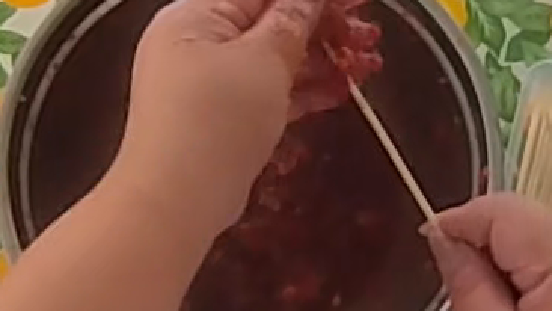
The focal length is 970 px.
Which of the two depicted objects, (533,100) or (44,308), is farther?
(533,100)

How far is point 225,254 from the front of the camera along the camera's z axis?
640mm

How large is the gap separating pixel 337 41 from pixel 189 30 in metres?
0.077

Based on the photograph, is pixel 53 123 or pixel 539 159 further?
pixel 539 159

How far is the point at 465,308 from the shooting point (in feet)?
1.322

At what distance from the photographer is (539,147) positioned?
667 millimetres

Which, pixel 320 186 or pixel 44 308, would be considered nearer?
pixel 44 308

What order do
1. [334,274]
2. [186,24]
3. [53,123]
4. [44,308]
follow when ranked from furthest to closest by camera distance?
[334,274] > [53,123] > [186,24] > [44,308]

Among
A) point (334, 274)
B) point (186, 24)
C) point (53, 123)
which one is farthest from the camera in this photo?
point (334, 274)

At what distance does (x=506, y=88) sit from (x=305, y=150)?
15.7 centimetres

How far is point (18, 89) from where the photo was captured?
541 millimetres

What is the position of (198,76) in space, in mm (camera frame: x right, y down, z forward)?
(-30, -31, 382)

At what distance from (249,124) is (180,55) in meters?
0.039

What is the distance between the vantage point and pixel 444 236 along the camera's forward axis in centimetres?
42.5

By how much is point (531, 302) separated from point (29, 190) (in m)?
0.306

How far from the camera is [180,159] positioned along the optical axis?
375 mm

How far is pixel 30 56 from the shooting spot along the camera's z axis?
54.7cm

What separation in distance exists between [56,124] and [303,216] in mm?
172

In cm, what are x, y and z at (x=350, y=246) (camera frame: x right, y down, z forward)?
(5.0, 6.1, 64.2)

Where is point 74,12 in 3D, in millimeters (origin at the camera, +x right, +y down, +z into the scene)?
(-115, -81, 558)

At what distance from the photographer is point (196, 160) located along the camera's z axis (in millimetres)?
379

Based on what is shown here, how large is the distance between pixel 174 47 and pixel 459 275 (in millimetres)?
154

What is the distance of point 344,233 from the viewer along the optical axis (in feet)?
2.109
